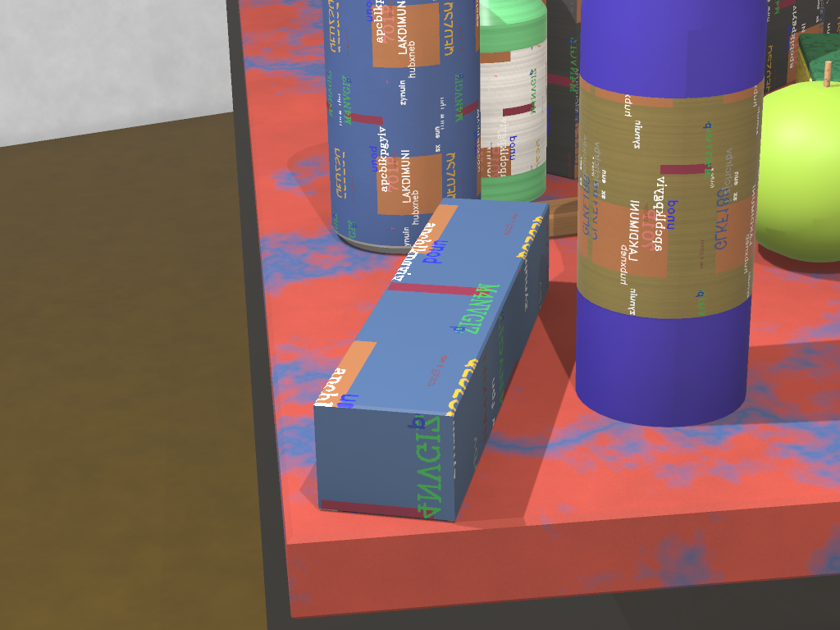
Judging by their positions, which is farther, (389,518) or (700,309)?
(700,309)

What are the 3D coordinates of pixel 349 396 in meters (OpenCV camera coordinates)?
(-0.022, 0.025, 0.533)

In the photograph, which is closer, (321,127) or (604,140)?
(604,140)

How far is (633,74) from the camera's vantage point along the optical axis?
1.798 ft

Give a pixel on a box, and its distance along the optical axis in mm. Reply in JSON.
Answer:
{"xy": [433, 363], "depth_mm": 554}

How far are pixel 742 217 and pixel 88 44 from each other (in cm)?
364.4

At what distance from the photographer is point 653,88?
54.7 cm

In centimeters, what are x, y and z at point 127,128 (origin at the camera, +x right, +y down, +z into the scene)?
(-69.7, -44.5, 416.7)

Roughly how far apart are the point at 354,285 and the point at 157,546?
171.4 cm

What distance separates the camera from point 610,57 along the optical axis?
0.55 metres

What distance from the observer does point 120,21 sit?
4074mm

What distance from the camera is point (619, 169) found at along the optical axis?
56.3 cm

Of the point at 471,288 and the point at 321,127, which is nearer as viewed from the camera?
the point at 471,288

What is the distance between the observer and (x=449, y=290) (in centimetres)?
61.0

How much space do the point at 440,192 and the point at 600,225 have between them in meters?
0.17

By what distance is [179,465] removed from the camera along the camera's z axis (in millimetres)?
2581

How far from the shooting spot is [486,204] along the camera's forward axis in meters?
0.69

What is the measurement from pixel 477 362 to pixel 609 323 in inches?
2.18
